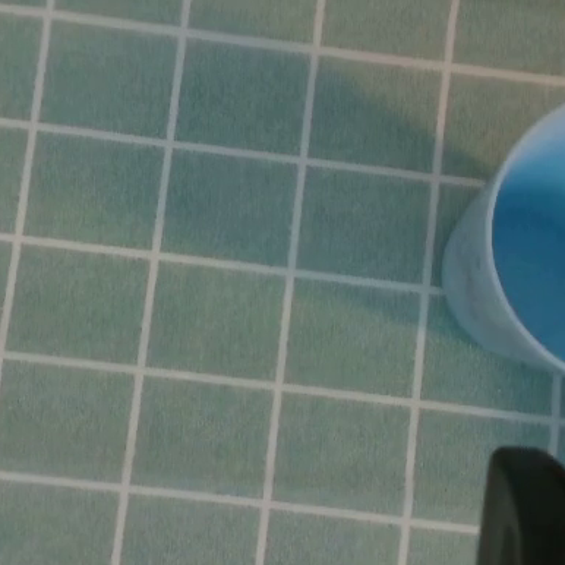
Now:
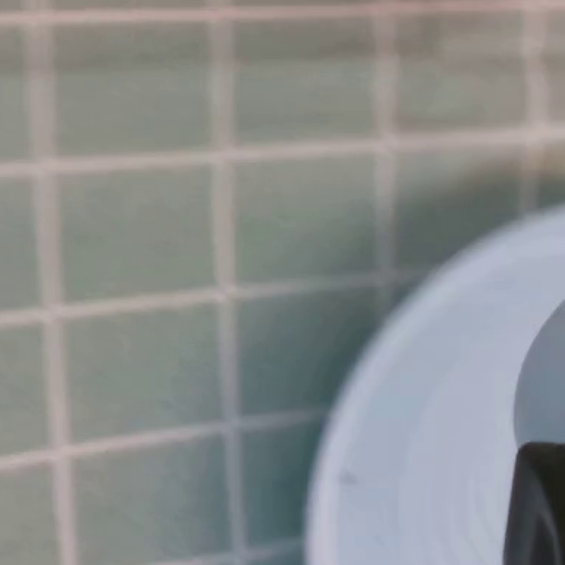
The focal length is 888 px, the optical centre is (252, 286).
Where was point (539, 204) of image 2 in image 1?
out of view
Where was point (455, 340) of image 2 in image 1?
out of view
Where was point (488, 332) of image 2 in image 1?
out of view
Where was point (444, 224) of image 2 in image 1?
out of view
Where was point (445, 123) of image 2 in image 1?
out of view
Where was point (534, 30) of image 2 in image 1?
out of view
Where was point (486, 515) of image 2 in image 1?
out of view
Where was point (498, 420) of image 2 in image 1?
out of view
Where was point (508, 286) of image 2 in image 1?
out of view
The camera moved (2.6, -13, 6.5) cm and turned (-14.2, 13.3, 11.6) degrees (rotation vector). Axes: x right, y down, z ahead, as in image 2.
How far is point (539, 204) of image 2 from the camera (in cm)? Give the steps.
Match in image 1: out of view, so can't triangulate
Depth by eye ≈ 30.0 cm
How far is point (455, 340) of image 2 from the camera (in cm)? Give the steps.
Match in image 1: out of view, so can't triangulate
Depth by eye ≈ 29.3 cm
